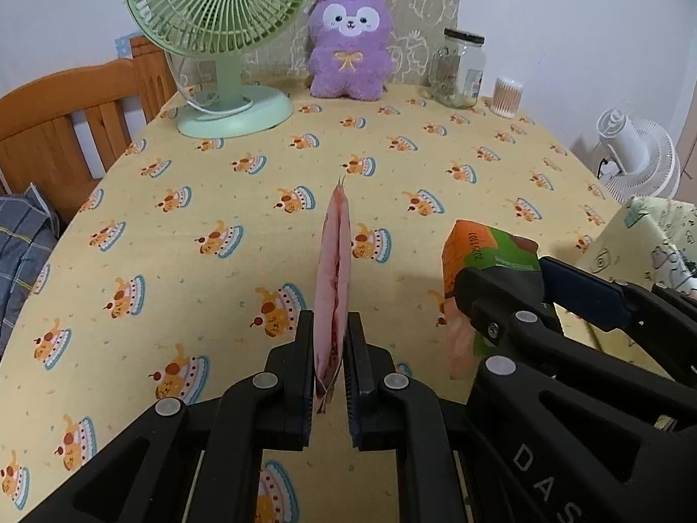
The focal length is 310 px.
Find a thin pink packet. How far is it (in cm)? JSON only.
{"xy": [334, 256], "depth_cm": 10.6}
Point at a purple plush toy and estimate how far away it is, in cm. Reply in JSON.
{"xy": [351, 26], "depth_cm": 41.0}
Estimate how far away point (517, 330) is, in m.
0.068
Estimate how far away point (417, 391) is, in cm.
6.9
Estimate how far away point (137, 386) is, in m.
0.148
